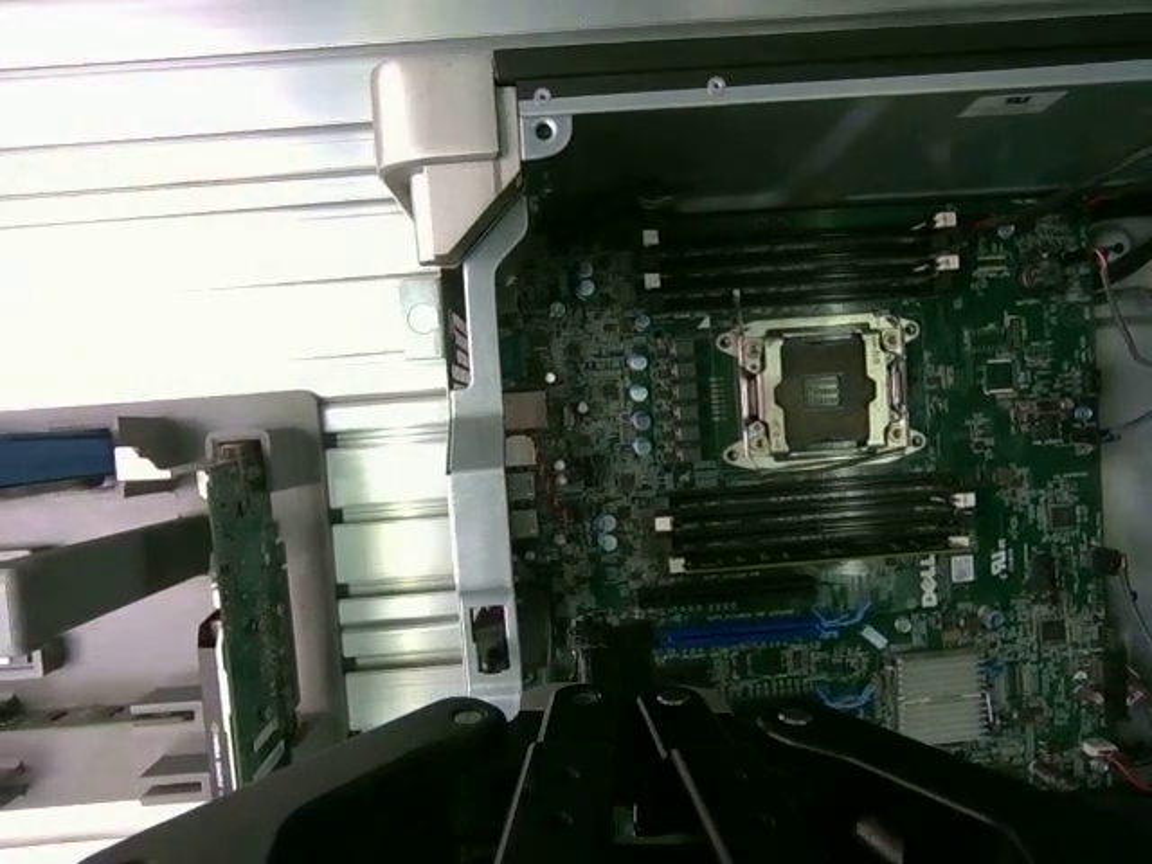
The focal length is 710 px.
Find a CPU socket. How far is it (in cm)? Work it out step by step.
Position in the image: (821, 378)
Endpoints: (741, 398), (906, 385)
Size in pixels = √((906 − 741)² + (398 − 385)²) = 166 px
Physical size ≈ 8.3 cm
Depth = focal length × physical size / size in pixels = 710 × 8.3 / 166 = 35.5 cm
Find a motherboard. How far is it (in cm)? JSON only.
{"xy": [801, 445], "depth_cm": 35.2}
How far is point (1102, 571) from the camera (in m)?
0.35
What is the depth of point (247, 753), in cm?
29.9
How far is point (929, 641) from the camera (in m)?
0.36
